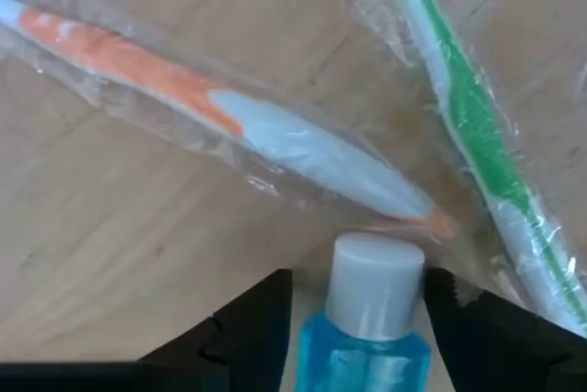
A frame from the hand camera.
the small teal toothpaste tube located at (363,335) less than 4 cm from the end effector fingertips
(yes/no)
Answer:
yes
